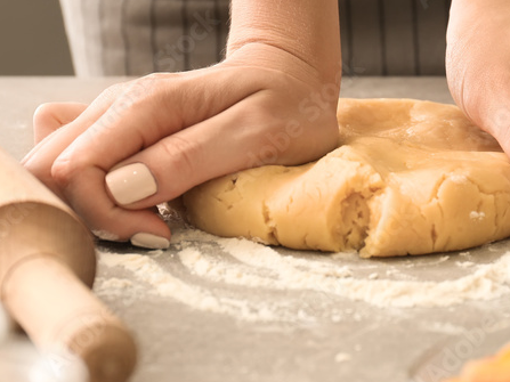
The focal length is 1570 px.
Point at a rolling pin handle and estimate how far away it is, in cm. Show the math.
Pixel: (70, 319)
Edges: (15, 267), (129, 375)
Span in the image = √((129 - 15)² + (375 - 267)²) = 157 px
True span ≈ 5.9 cm
Depth = focal length × true span / span in the image = 1570 × 5.9 / 157 = 59.0 cm
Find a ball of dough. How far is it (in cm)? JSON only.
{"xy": [377, 188], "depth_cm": 76.4}
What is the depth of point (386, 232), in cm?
74.6
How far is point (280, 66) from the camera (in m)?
0.805
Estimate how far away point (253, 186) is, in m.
0.774
